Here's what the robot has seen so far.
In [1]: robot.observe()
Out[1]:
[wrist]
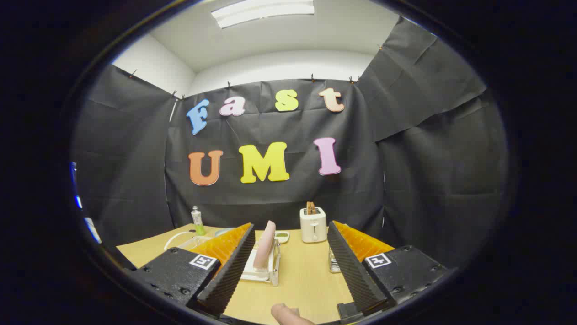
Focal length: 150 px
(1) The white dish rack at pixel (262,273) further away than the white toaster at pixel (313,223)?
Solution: No
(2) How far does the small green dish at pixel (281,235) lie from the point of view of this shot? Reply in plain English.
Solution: The range from the camera to the small green dish at pixel (281,235) is 0.70m.
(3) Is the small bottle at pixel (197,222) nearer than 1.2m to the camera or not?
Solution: Yes
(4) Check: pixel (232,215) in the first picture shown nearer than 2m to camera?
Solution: Yes
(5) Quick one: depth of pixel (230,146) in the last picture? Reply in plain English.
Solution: The range from the camera to pixel (230,146) in the last picture is 1.05m.
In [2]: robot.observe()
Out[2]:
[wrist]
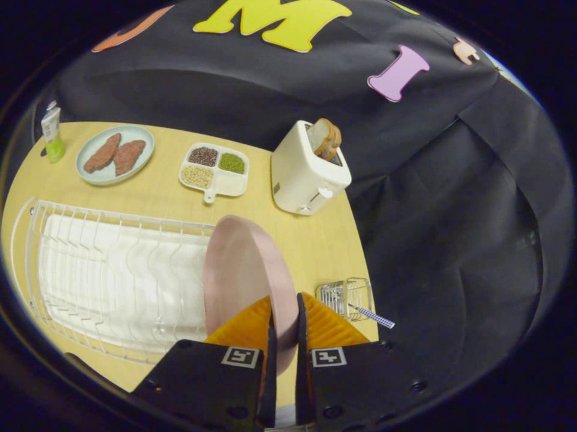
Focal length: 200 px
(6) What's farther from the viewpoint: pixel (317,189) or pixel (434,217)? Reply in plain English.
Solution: Depth comparison of pixel (317,189) and pixel (434,217): the farther is pixel (434,217).
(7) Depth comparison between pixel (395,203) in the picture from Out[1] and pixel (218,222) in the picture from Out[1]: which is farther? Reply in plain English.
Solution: Of pixel (395,203) in the picture from Out[1] and pixel (218,222) in the picture from Out[1], the one farther from the camera is pixel (218,222) in the picture from Out[1].
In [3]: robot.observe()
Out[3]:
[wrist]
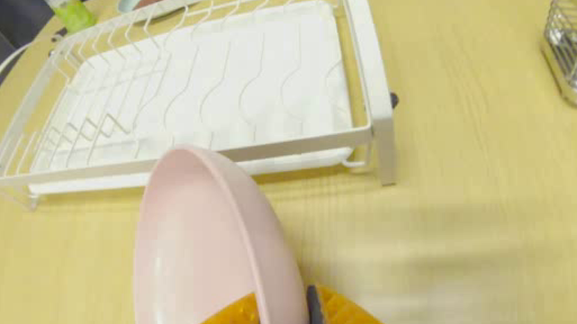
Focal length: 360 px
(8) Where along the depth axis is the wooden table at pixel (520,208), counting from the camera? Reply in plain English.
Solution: The wooden table at pixel (520,208) is at a depth of 0.23m.
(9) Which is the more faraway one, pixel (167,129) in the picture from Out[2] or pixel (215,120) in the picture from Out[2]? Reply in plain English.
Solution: Of the two, pixel (167,129) in the picture from Out[2] and pixel (215,120) in the picture from Out[2], the farther is pixel (215,120) in the picture from Out[2].
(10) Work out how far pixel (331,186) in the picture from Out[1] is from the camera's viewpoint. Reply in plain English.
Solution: The scene depth at pixel (331,186) in the picture from Out[1] is 0.99m.
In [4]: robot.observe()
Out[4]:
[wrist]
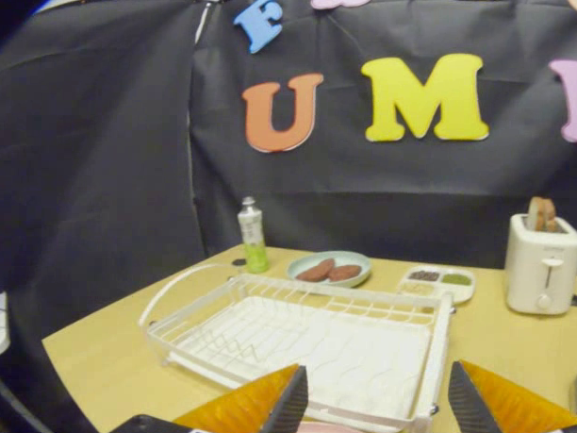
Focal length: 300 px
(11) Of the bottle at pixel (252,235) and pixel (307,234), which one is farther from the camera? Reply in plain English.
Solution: Between pixel (307,234) and the bottle at pixel (252,235), the one lying at greater depth is pixel (307,234).
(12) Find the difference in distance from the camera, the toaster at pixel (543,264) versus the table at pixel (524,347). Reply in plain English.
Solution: Compared with the table at pixel (524,347), the toaster at pixel (543,264) is farther from the lens by 0.05m.
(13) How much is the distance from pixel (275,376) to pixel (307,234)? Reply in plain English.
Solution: Going straight from pixel (275,376) to pixel (307,234) covers 0.88m.
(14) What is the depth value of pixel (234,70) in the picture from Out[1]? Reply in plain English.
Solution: The estimated depth of pixel (234,70) in the picture from Out[1] from the camera is 1.38m.
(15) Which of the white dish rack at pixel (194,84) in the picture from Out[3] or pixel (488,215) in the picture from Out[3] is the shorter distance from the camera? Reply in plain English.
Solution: In the comparison between the white dish rack at pixel (194,84) in the picture from Out[3] and pixel (488,215) in the picture from Out[3], the closer to the camera is pixel (488,215) in the picture from Out[3].
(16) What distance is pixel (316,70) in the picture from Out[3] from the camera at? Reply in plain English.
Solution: The range from the camera to pixel (316,70) in the picture from Out[3] is 0.34m.
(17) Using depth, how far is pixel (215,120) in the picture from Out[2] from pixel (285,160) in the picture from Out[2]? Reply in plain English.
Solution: The distance separating pixel (215,120) in the picture from Out[2] and pixel (285,160) in the picture from Out[2] is roughly 0.30m.
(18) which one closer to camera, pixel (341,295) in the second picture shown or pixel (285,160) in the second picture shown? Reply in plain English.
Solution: Of pixel (341,295) in the second picture shown and pixel (285,160) in the second picture shown, the shallower in depth is pixel (341,295) in the second picture shown.
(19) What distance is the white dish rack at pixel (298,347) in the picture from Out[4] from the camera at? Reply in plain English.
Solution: The distance from the camera to the white dish rack at pixel (298,347) in the picture from Out[4] is 0.41m.
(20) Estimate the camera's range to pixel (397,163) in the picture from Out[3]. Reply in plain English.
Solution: Pixel (397,163) in the picture from Out[3] sits 0.27m from the camera.
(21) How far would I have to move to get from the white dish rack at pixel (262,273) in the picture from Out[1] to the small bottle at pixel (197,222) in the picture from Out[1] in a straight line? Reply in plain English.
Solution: The white dish rack at pixel (262,273) in the picture from Out[1] and the small bottle at pixel (197,222) in the picture from Out[1] sit about 0.62m from each other.
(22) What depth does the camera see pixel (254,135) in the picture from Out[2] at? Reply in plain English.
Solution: Pixel (254,135) in the picture from Out[2] has a depth from the camera of 0.60m.
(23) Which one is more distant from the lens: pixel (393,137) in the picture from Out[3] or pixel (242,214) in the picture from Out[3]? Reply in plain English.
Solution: Between pixel (393,137) in the picture from Out[3] and pixel (242,214) in the picture from Out[3], the one lying at greater depth is pixel (393,137) in the picture from Out[3].
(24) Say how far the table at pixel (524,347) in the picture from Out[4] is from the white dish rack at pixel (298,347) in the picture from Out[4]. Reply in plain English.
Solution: The 3D distance between the table at pixel (524,347) in the picture from Out[4] and the white dish rack at pixel (298,347) in the picture from Out[4] comes to 0.34m.
